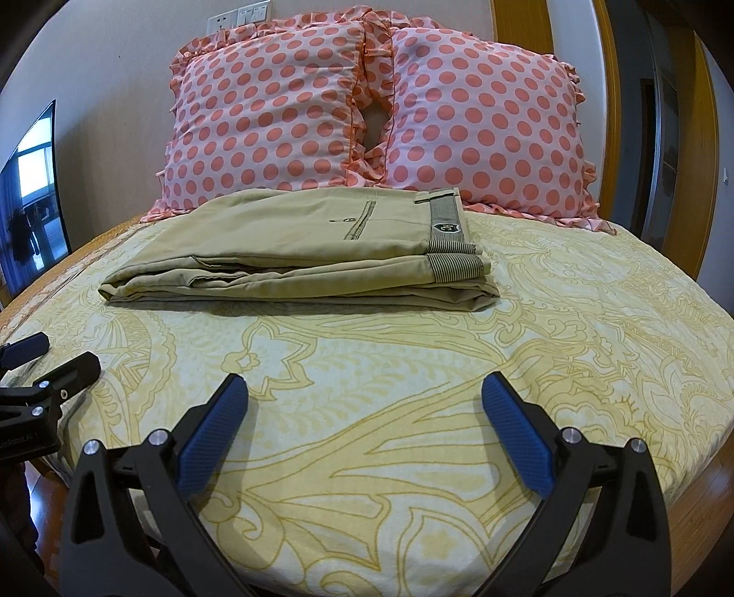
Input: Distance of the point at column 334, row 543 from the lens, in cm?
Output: 6.5
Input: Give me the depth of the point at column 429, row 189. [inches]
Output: 17.9
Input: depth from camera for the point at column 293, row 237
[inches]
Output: 8.4
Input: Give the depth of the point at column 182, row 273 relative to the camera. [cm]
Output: 16.4
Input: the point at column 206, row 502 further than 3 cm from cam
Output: yep
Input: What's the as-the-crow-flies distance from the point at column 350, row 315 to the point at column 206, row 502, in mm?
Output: 128
